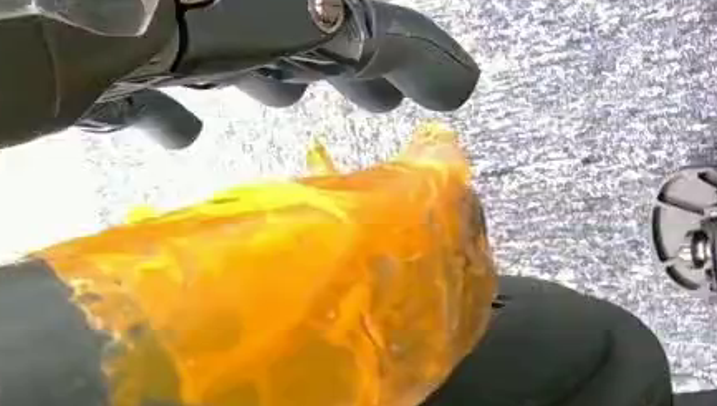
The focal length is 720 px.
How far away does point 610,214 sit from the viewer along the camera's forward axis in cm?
62.3

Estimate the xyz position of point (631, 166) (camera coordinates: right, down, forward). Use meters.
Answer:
(0.215, -0.027, 0.605)

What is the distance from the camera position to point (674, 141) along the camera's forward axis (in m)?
0.580

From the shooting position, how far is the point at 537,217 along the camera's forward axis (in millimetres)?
670

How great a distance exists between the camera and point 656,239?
573 mm

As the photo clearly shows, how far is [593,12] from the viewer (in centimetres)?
61.8

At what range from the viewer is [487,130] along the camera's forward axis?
27.41 inches

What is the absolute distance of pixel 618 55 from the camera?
606mm

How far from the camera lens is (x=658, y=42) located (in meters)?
0.585

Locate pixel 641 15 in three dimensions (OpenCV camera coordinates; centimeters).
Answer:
(21.3, -14.0, 59.2)

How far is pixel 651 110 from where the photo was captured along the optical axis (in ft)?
1.939
